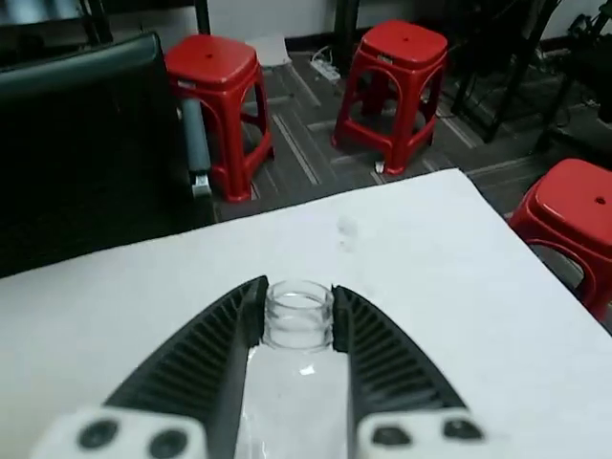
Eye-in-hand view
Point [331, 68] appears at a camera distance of 205.5 centimeters.
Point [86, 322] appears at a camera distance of 41.8 centimeters.
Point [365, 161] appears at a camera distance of 164.7 centimeters.
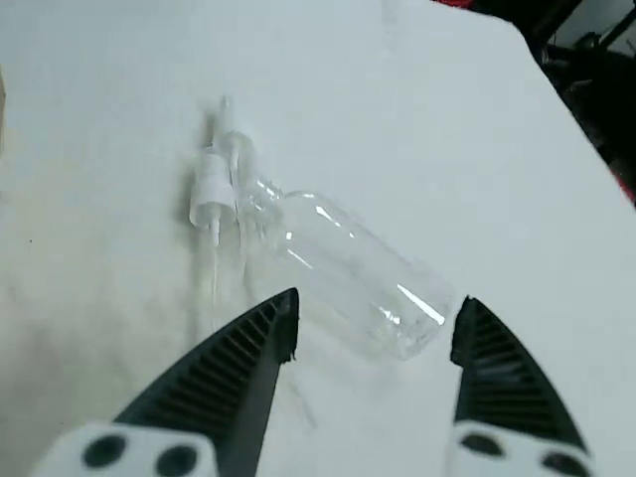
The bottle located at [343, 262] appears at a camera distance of 26.2 centimeters.
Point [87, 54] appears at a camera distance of 28.3 centimeters.
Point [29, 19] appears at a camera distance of 28.2 centimeters.
